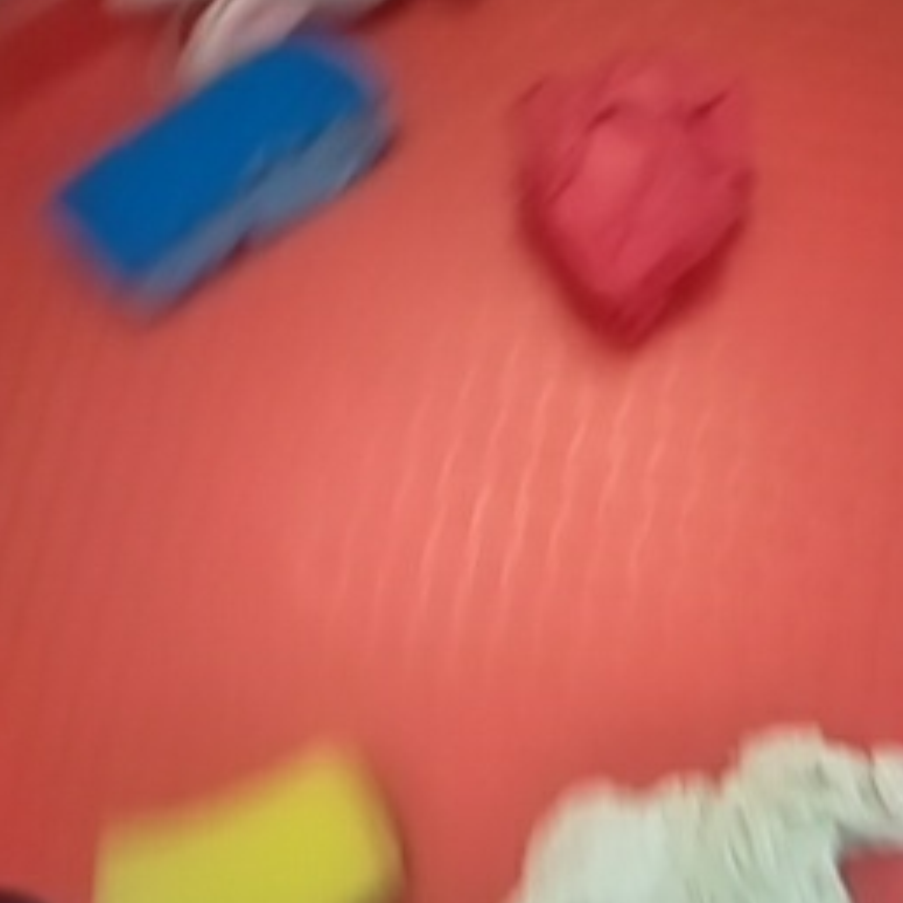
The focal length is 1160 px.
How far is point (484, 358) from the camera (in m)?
0.258
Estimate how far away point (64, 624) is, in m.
0.253
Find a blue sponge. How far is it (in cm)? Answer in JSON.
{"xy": [281, 131], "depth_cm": 26.1}
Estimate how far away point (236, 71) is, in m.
0.265
